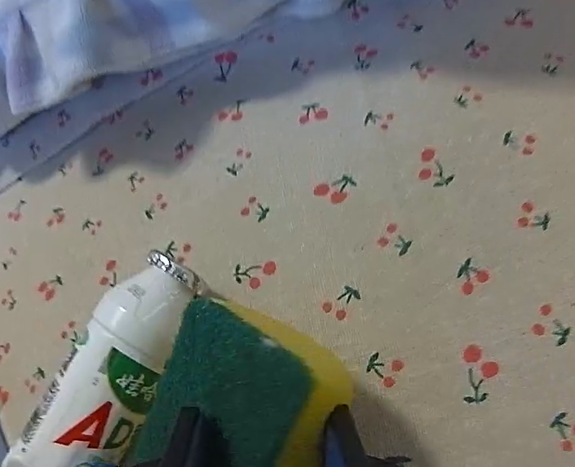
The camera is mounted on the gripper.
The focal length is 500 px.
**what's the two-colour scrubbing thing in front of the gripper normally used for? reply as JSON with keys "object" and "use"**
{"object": "sponge", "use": "scrubbing and washing dishes"}

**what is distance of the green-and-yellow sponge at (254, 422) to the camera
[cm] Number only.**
11.3

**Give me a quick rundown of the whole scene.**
A green and yellow sponge sits next to a small white bottle with a foil top, with dark gripper tips at the bottom edge. They're on a cream fabric printed with little red cherries. A pale blue and white cloth lies across the top left.

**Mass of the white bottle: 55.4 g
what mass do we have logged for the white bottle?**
The white bottle's logged mass is 55.4 g.

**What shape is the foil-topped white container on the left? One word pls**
Bottle-shaped

